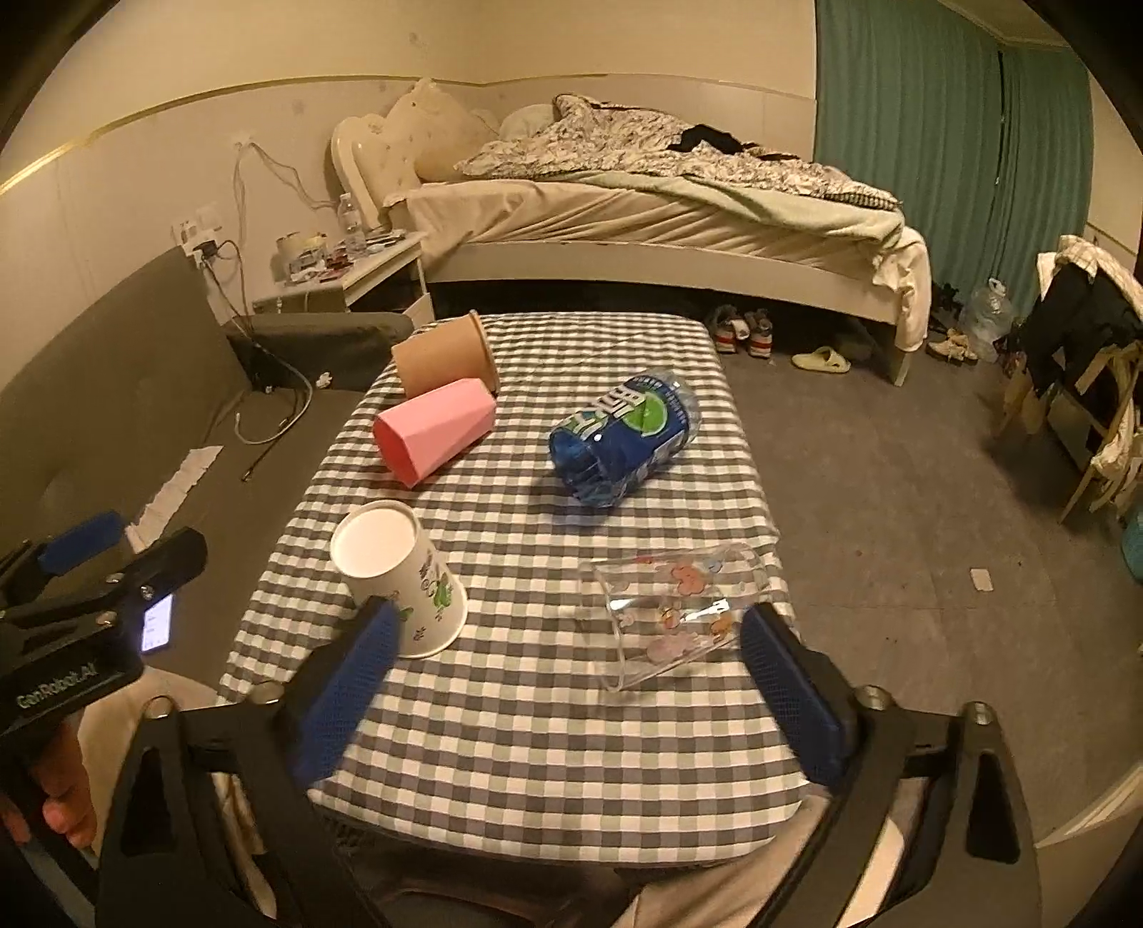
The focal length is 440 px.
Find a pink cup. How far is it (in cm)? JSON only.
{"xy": [422, 433], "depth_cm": 32.0}
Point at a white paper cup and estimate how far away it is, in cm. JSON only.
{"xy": [383, 552], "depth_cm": 21.3}
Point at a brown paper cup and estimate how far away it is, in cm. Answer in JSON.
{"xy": [450, 352], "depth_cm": 37.7}
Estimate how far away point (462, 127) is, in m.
1.724
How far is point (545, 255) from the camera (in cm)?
132.4
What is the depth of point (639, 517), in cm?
32.2
